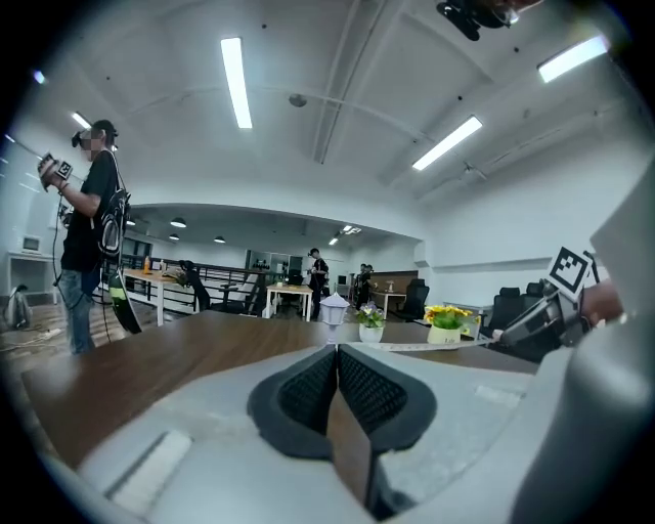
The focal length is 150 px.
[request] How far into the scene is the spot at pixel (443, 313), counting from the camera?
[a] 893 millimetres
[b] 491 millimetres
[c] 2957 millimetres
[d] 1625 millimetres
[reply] [b]
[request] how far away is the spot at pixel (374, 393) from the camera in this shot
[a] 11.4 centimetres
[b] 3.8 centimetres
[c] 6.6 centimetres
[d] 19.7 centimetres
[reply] [c]
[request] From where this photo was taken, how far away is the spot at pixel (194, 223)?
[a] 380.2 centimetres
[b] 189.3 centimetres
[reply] [a]
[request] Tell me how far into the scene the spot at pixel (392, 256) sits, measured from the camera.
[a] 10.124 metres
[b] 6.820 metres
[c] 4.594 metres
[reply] [c]
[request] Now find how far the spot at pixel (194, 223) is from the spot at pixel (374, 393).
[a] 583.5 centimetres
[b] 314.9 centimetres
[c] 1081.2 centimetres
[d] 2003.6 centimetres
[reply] [a]
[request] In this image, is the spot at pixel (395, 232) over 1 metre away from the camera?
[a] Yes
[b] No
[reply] [a]
